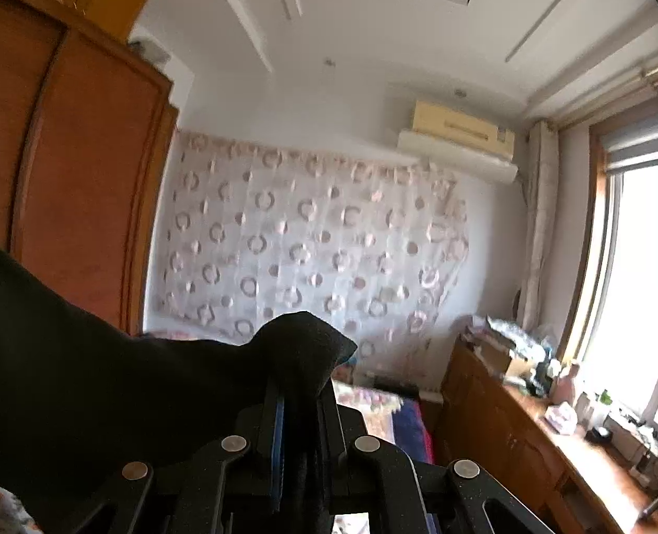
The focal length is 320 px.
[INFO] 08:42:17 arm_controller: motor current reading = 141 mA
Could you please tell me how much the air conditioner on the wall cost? Sorry, the photo can't show that.
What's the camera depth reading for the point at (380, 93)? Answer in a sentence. From the viewpoint of this photo, the point at (380, 93) is 2.18m away.
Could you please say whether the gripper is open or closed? It looks closed on dark fabric.
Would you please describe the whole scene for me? This is an indoor room with white walls, a large reddish-brown wooden cabinet on the left and a bright window on the right. A pale curtain with a ring pattern hangs on the far wall, and a wooden unit with a cluttered top stands below the window. In the foreground, black gripper parts are seen with a piece of dark fabric.
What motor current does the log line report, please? The log line reports a motor current of 141 mA.
